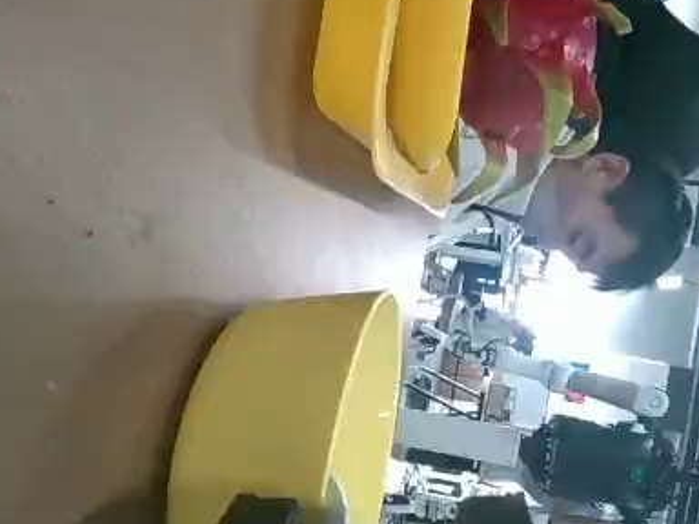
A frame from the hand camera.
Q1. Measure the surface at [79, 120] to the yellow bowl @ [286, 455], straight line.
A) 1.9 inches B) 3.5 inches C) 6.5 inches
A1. B

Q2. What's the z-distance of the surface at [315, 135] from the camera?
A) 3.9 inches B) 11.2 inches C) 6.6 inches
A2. B

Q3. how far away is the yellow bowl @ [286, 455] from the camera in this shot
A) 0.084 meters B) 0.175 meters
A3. B

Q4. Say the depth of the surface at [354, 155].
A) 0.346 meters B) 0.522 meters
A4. A

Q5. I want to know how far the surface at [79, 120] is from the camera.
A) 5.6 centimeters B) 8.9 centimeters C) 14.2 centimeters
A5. C

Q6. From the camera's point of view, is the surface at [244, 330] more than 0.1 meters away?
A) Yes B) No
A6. A

